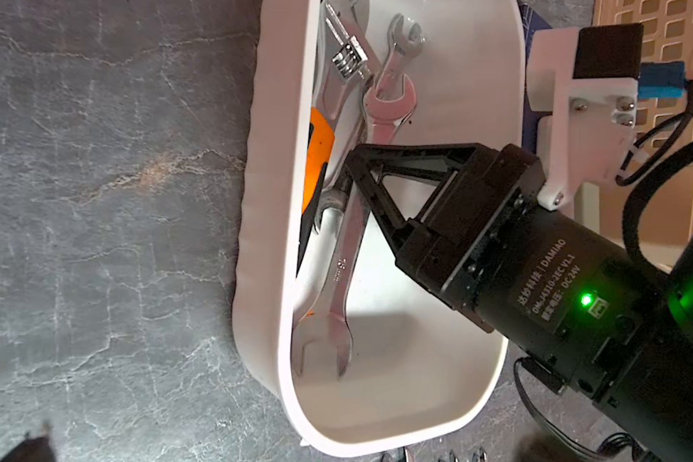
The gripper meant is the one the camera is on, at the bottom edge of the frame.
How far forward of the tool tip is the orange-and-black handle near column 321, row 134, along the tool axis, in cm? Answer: It's 19.5cm.
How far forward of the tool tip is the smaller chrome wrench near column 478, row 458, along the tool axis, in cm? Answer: It's 18.2cm.
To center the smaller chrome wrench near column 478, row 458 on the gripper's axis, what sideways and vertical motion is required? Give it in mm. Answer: Move the gripper 151mm to the right and 258mm down.
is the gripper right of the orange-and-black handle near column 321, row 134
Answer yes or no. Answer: No
